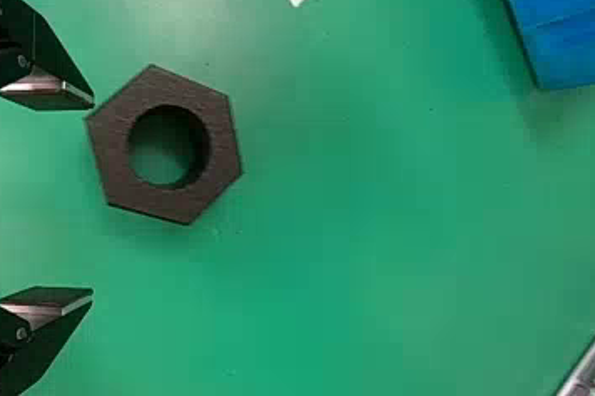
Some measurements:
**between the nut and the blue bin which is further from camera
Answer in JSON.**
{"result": "blue bin"}

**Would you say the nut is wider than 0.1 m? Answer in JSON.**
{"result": false}

